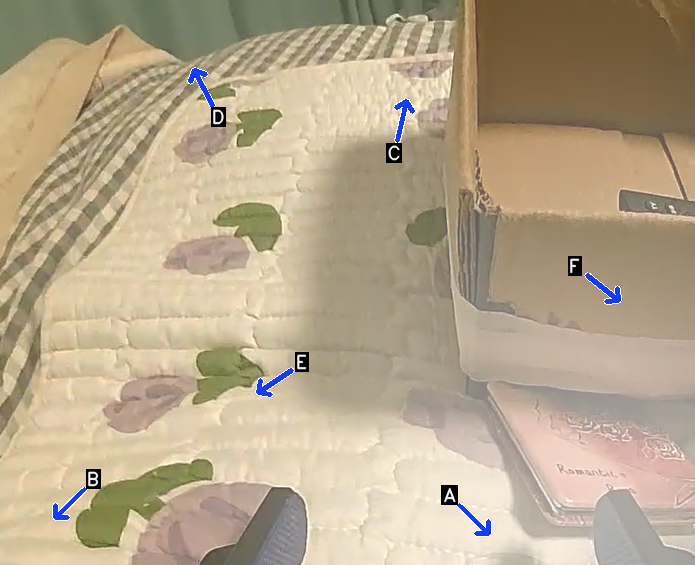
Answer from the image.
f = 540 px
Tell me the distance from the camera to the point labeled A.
13.0cm
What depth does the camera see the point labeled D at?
52.7cm
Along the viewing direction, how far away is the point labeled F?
12.7cm
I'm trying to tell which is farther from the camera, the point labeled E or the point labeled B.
The point labeled E
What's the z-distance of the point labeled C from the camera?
33.6cm
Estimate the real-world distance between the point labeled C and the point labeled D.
29.9cm
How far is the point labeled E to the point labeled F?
13.0cm
